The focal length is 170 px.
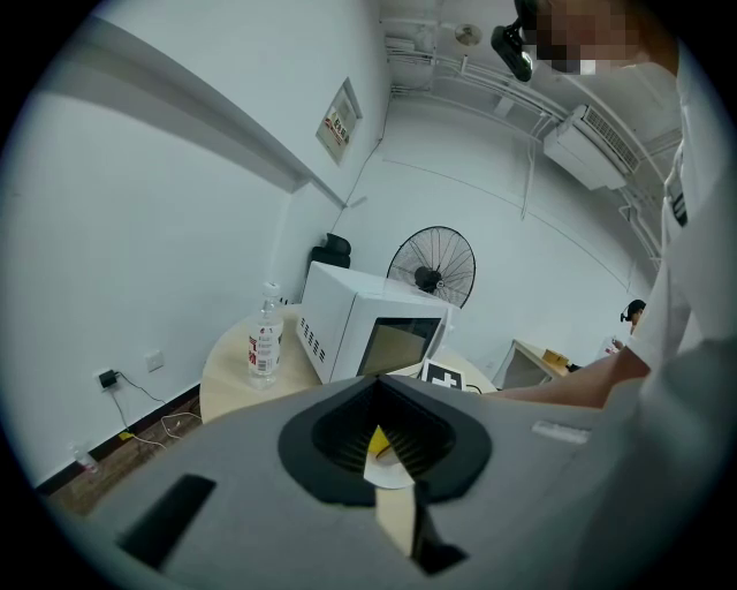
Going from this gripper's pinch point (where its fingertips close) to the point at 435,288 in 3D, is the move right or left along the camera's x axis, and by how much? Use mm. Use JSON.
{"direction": "right", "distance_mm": 470}

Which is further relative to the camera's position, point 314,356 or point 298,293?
point 298,293

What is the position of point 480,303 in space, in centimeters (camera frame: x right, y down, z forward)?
(113.5, 11.9, 164.2)

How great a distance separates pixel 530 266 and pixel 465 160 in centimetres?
133.5

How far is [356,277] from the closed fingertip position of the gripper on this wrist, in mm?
387

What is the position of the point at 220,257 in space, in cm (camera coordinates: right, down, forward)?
(-78.5, -18.0, 73.0)

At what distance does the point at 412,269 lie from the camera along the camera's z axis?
123.5 centimetres

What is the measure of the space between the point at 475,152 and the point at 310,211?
1.836m

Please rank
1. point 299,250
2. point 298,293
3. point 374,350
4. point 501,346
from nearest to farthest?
point 374,350, point 299,250, point 298,293, point 501,346

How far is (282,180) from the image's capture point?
929 mm

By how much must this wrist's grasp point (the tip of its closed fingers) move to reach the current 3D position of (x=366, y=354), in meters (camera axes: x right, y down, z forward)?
(-0.018, 0.077, 0.241)

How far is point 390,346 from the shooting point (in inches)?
15.54

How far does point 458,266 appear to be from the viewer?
3.929 ft

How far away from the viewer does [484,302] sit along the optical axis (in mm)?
1634

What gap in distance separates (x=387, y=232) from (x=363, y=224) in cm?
26.2

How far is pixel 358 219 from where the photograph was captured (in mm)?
1707

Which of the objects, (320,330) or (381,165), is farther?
(381,165)

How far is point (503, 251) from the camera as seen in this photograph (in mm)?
1531

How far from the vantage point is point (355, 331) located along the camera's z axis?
1.011ft

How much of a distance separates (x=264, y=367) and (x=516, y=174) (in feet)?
8.411

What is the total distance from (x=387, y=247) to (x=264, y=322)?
1.552 m

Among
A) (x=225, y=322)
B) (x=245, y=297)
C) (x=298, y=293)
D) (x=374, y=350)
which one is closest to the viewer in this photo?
(x=374, y=350)

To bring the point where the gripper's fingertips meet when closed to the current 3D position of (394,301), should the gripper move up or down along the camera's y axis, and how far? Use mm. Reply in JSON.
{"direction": "up", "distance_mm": 36}

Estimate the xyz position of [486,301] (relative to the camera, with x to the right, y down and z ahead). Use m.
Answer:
(1.198, 0.096, 1.628)

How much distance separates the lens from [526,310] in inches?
61.59

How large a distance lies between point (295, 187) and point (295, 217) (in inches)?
8.71

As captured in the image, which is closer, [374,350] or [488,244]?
[374,350]
